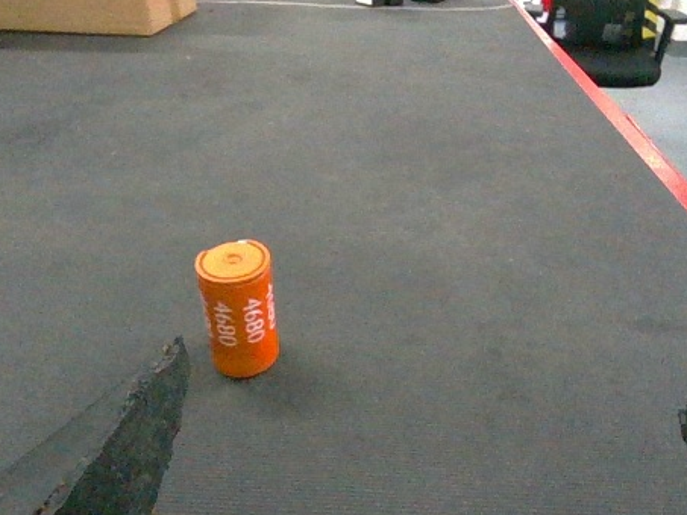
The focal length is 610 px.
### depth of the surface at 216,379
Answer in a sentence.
That's 40.3 centimetres.

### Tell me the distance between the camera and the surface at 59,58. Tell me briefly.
Roughly 104.0 centimetres from the viewpoint.

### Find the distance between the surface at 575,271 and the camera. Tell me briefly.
About 50.8 centimetres.

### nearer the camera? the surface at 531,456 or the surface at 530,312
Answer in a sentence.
The nearer one is the surface at 531,456.

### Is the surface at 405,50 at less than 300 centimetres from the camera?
Yes.

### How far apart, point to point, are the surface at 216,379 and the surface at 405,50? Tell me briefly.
Around 85.4 centimetres.

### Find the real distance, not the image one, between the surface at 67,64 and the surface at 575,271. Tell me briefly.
Around 88.4 centimetres, point to point.

